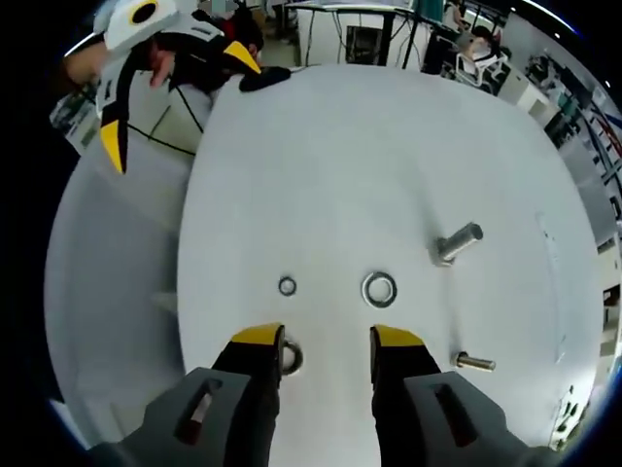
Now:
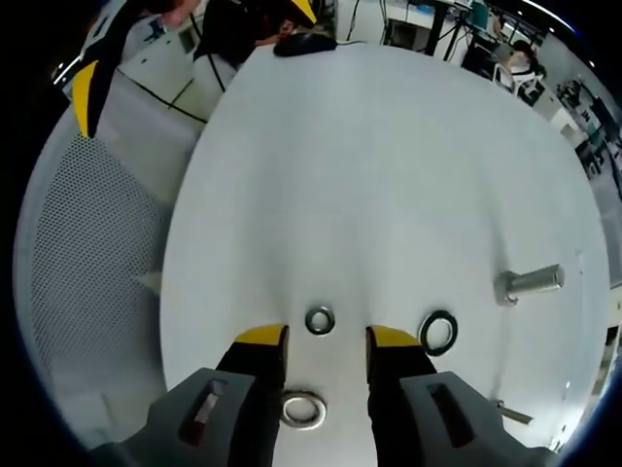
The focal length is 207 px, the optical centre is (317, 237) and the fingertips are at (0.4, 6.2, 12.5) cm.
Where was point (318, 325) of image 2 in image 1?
[286, 288]
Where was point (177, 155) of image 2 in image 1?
[173, 186]
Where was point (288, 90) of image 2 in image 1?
[254, 125]
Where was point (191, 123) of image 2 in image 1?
[182, 156]
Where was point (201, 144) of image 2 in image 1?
[194, 177]
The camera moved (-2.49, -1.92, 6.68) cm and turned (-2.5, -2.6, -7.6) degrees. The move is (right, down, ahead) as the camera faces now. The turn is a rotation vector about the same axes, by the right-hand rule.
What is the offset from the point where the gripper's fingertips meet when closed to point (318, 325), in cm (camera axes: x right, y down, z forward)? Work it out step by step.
Same point in image 1: (286, 288)
Lens distortion: too large to triangulate
Depth by eye ≈ 12.3 cm
Right of the camera ≈ 0.0 cm
Down from the camera ≈ 5.6 cm
From the fingertips = (right, down, depth) - fingertips = (0.0, 5.6, 12.3) - (0.4, 6.2, 12.5) = (-0.4, -0.6, -0.2) cm
Between the fingers? yes
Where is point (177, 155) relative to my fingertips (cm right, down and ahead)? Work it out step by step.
Same point in image 1: (173, 186)
Lens distortion: too large to triangulate
Depth by eye ≈ 16.9 cm
Right of the camera ≈ -14.9 cm
Down from the camera ≈ -8.7 cm
From the fingertips = (right, down, depth) - fingertips = (-14.9, -8.7, 16.9) - (0.4, 6.2, 12.5) = (-15.3, -14.9, 4.4) cm
Between the fingers? no
